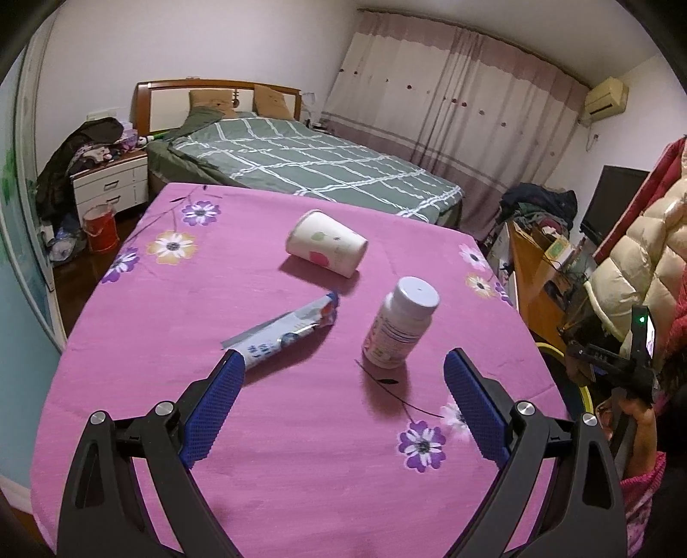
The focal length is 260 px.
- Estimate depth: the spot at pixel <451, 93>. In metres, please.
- 2.23 meters
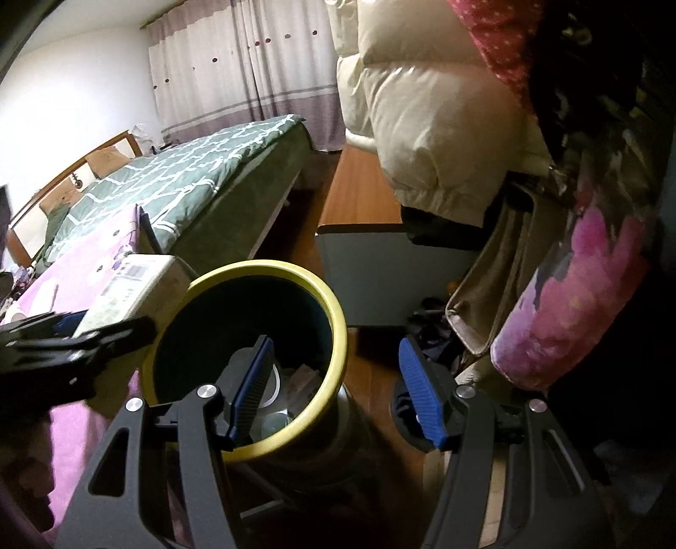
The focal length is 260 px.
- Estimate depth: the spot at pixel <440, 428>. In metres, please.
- 0.06 meters
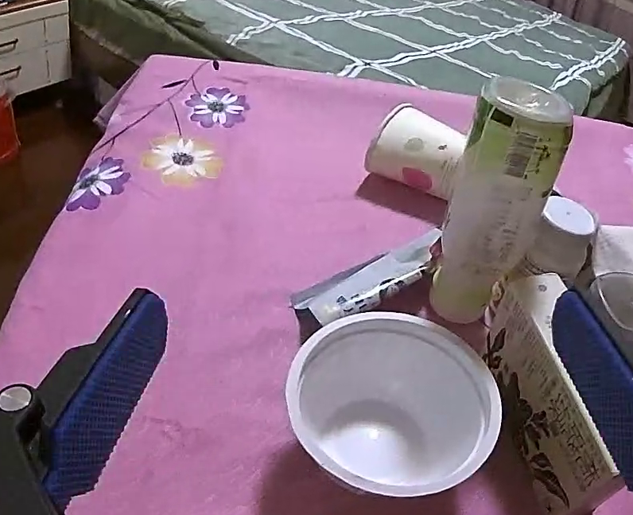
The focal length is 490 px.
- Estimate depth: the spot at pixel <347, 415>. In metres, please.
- 0.24 meters
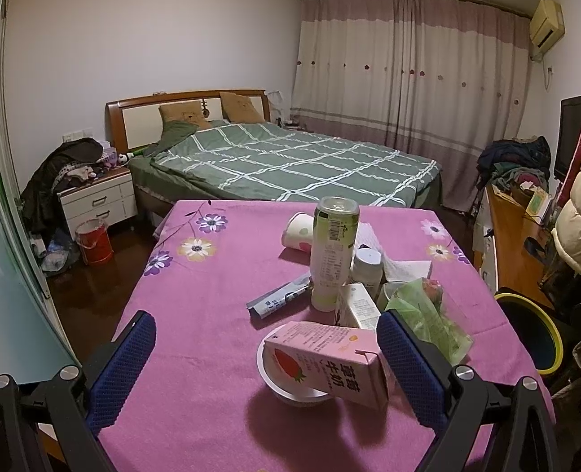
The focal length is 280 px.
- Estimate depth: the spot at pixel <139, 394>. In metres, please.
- 0.23 meters
